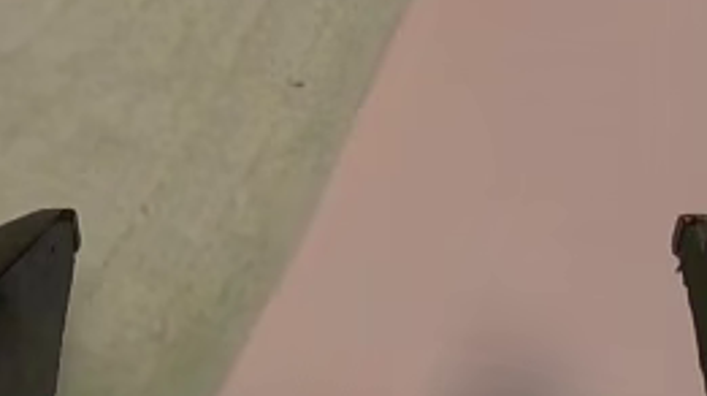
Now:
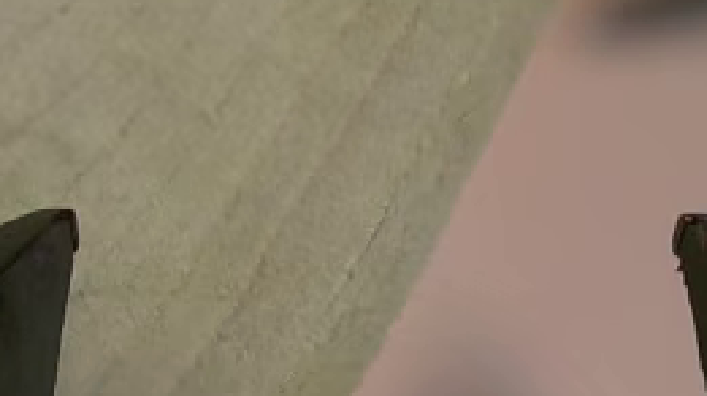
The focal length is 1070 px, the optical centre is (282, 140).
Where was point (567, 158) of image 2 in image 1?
[531, 181]
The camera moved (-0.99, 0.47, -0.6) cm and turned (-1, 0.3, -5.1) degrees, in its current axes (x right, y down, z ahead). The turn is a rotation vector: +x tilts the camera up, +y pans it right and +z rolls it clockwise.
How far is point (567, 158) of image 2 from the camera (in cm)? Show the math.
Match in image 1: (531, 181)
Lens distortion: small
Corrected for the turn = (531, 181) rotated by (1, -0.3, 5.1) degrees = (521, 184)
Disparity in x = 521 − 567 = -46 px
Pixels from centre = 521 − 282 = 239 px
Depth = (focal length × move right − pixels from centre × move ahead) ÷ disparity = (1070 × (-0.99) − 239 × (-0.6)) ÷ (-46) = (-1059.3 − (-143.4)) ÷ (-46) = -915.9 ÷ (-46) = 19.9 cm
